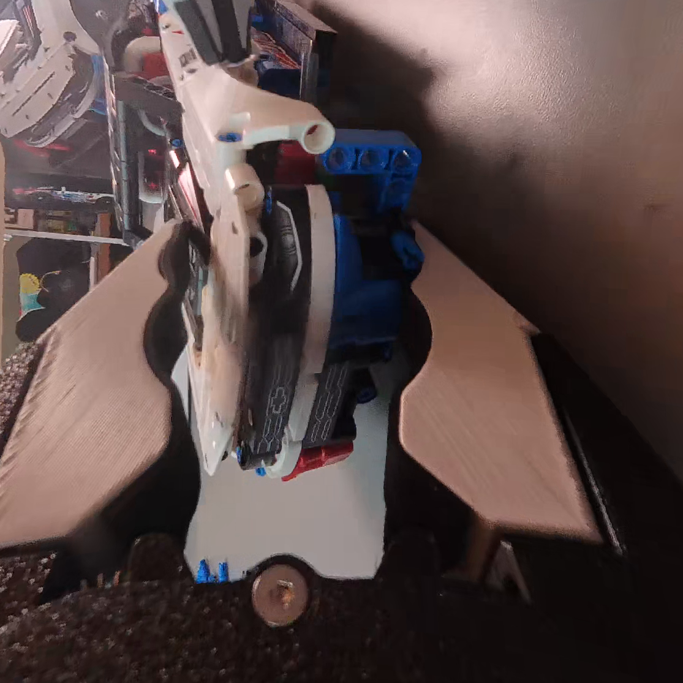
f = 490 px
The surface at x=209, y=221 sits 13.0 cm from the camera.
The Euclidean distance from the surface at x=209, y=221 to the surface at x=239, y=203 measures 3.4 cm.
The picture puts the surface at x=118, y=211 at a depth of 24.2 cm.
The range from the camera to the surface at x=290, y=443 is 12.9 cm.
From the viewpoint of this photo, the surface at x=456, y=110 is 13.3 cm away.
